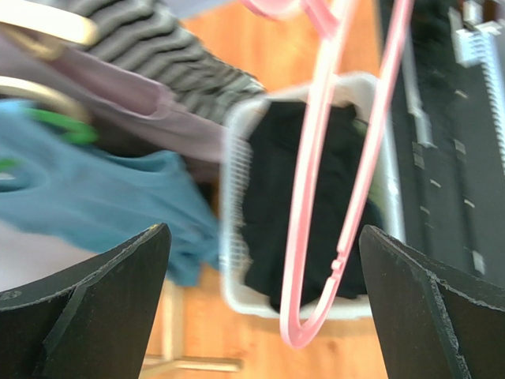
Q: how much further does the gripper need to advance to be level with the white basket at column 356, row 84
(in inches) Roughly is fine.
A: 15 in from the fingertips.
Q: hmm, the white basket at column 356, row 84... left of my hand or right?
A: Hmm, right.
